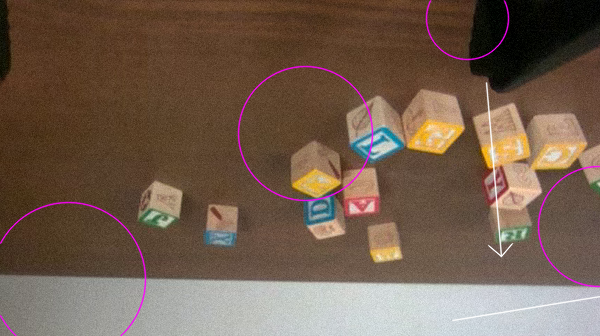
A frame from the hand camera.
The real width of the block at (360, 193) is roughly 3.1 centimetres.
